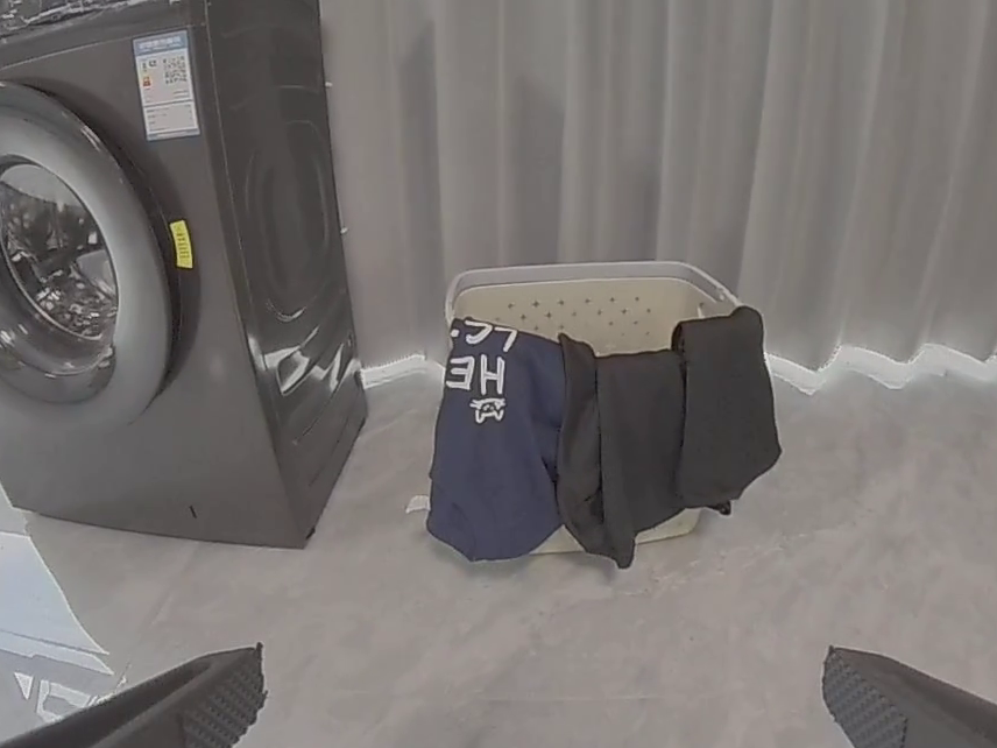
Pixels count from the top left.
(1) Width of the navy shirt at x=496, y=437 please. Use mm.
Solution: 141
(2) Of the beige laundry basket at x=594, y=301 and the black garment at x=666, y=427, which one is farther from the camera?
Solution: beige laundry basket
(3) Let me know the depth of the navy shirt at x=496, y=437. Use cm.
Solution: 66.9
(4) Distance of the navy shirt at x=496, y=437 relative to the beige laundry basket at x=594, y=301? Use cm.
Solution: 34.9
